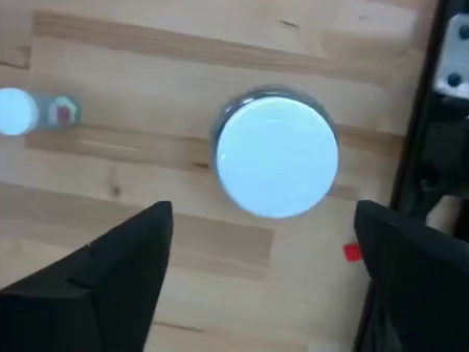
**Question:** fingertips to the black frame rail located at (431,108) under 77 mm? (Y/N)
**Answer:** N

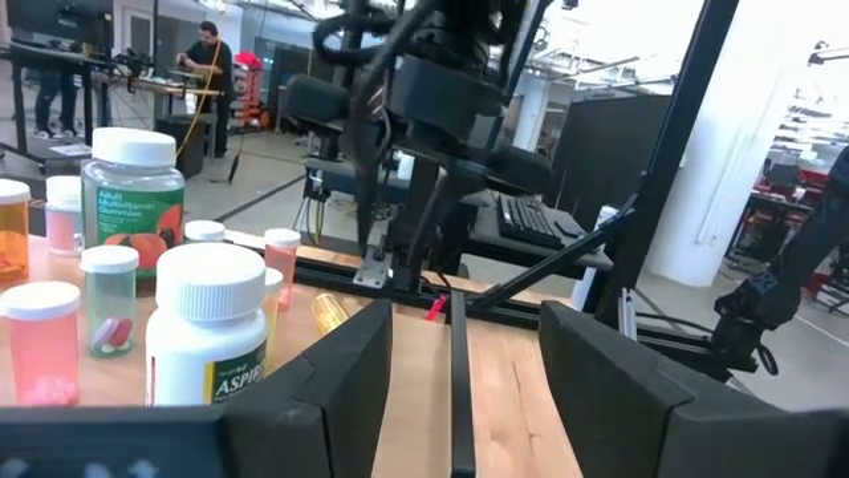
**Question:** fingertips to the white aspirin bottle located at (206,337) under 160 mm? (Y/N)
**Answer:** Y

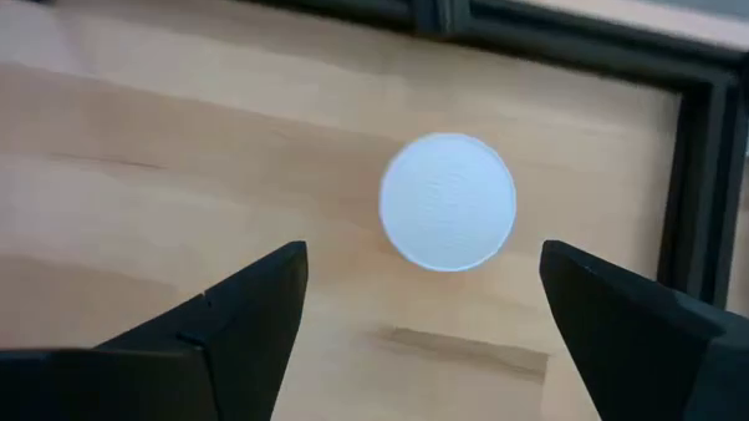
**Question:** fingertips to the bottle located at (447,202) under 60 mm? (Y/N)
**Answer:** Y

